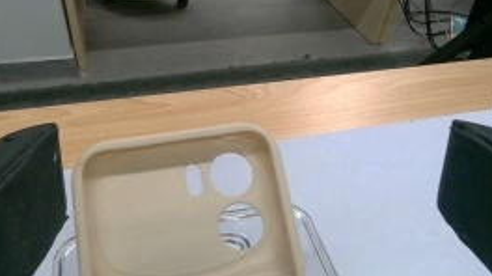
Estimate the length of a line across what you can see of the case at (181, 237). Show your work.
Real size ≈ 8.2 cm
Edge pixels: (78, 245), (296, 229)
Size in pixels = sqrt((296 - 78)^2 + (245 - 229)^2) = 219 px
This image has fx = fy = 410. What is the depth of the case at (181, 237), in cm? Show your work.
Distance from the camera = focal length * real size / size in pixels = 410 * 8.2 / 219 = 15.4 cm
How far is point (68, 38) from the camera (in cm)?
132.0
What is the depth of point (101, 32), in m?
1.653
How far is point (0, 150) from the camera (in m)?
0.080
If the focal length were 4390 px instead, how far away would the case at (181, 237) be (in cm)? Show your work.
Distance from the camera = focal length * real size / size in pixels = 4390 * 8.2 / 219 = 164.4 cm
